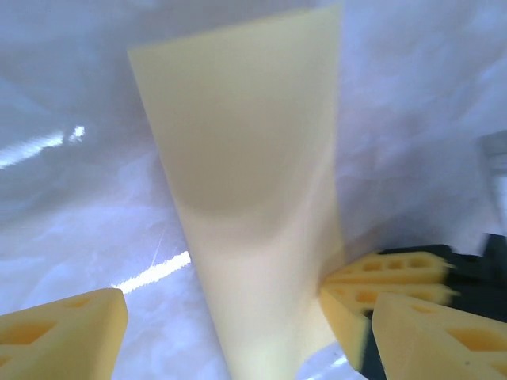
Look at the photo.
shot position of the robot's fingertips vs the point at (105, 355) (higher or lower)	Higher.
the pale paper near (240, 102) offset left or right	5 millimetres left.
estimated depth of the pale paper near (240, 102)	129 millimetres.
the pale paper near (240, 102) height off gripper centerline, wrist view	49 millimetres up.
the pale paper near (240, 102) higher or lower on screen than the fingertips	Higher.
